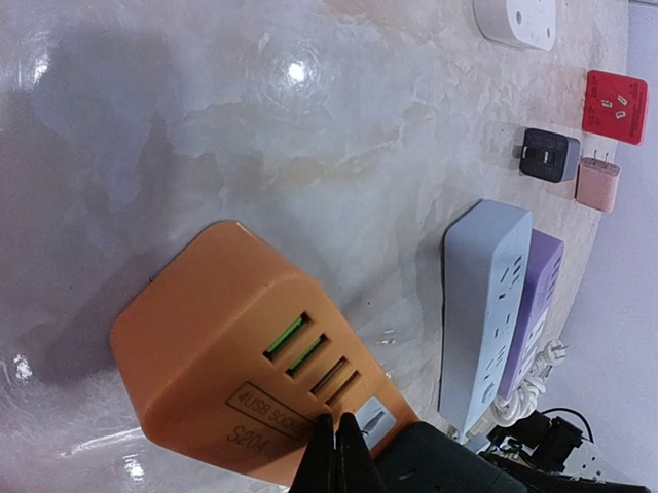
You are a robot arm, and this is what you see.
Measured from the camera, the point at (572, 346) is 0.64 m away.
The point at (174, 396) sits 0.06 m from the camera.
The real-world distance between the point at (114, 449) and the point at (572, 346) is approximately 0.82 m.
The point at (226, 75) has a depth from the camera of 0.08 m.
The straight-line distance between the point at (409, 159) and the point at (174, 396) is 0.11 m.
Seen from the camera, the point at (134, 93) lies at a depth of 0.06 m.
